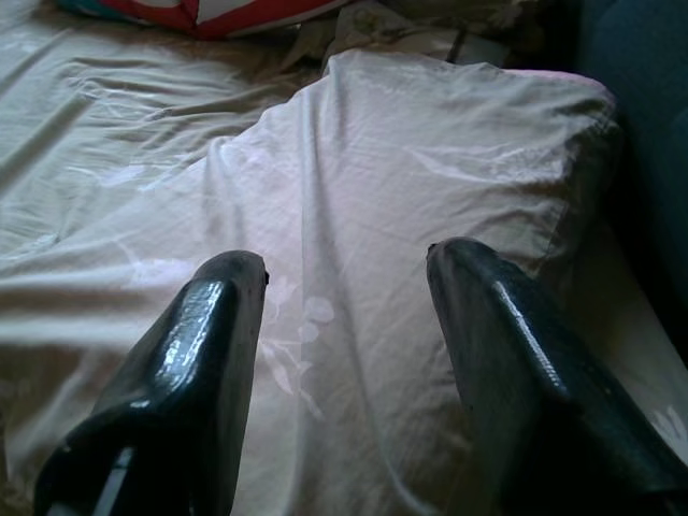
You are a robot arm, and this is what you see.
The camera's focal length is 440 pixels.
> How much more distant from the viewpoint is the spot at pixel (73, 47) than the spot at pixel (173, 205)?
Behind the spot at pixel (173, 205), at a greater camera distance, sits the spot at pixel (73, 47), by 45.6 centimeters.
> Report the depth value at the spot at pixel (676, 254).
The spot at pixel (676, 254) has a depth from the camera of 39.8 centimeters.
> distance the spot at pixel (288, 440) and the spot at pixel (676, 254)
The straight-line distance between the spot at pixel (288, 440) and the spot at pixel (676, 254) is 40.0 centimeters.
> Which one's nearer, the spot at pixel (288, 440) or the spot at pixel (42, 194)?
Between the spot at pixel (288, 440) and the spot at pixel (42, 194), the one that comes first in depth is the spot at pixel (288, 440).
